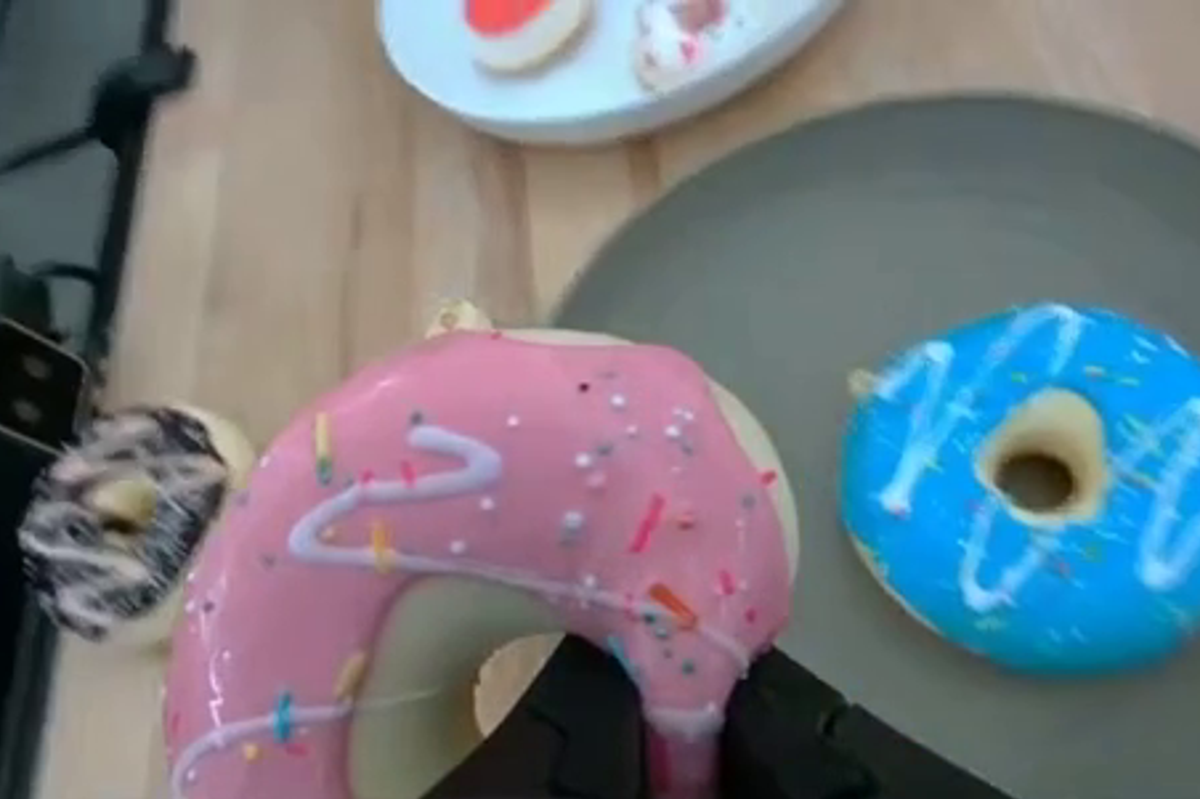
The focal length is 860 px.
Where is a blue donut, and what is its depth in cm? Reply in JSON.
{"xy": [1071, 595], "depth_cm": 17.2}
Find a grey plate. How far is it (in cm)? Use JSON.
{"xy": [927, 211], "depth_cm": 24.1}
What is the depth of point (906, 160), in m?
0.243
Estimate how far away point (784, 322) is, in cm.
24.4
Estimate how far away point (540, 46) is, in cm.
31.0
